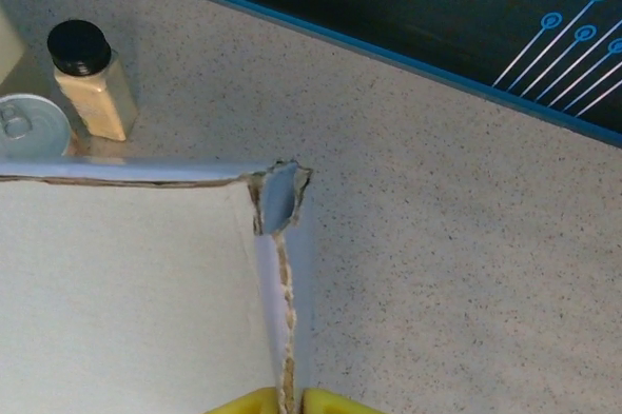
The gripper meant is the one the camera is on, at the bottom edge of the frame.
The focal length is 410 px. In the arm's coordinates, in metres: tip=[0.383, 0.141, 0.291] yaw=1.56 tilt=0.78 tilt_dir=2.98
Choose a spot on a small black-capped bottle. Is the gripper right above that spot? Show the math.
Small black-capped bottle: at (90, 80)
Where the gripper would land: (244, 394)
Offset right in the image ≈ -0.131 m
Offset up in the image ≈ 0.235 m
Image right, in the arm's axes = (cos(yaw), sin(yaw)) = (cos(1.56), sin(1.56)) = (0.011, 1.000)
Image up, in the arm's axes = (-sin(yaw), cos(yaw)) = (-1.000, 0.011)
Move = offset right × image right + offset up × image up = -0.131 × (0.011, 1.000) + 0.235 × (-1.000, 0.011) = (-0.236, -0.128) m
Goal = tip + move = (0.383, 0.141) + (-0.236, -0.128) = (0.147, 0.013) m
Length of the move = √((-0.236)² + (-0.128)²) = 0.268 m
Lined up (within 0.02 m)? 0.268 ≥ 0.02, so no
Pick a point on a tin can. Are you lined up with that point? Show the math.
Tin can: at (17, 125)
Where the gripper would land: (244, 394)
Offset right in the image ≈ -0.192 m
Offset up in the image ≈ 0.209 m
Image right, in the arm's axes = (cos(yaw), sin(yaw)) = (cos(1.56), sin(1.56)) = (0.011, 1.000)
Image up, in the arm's axes = (-sin(yaw), cos(yaw)) = (-1.000, 0.011)
Move = offset right × image right + offset up × image up = -0.192 × (0.011, 1.000) + 0.209 × (-1.000, 0.011) = (-0.211, -0.190) m
Goal = tip + move = (0.383, 0.141) + (-0.211, -0.190) = (0.172, -0.049) m
Length of the move = √((-0.211)² + (-0.190)²) = 0.284 m
Lined up (within 0.02 m)? 0.284 ≥ 0.02, so no
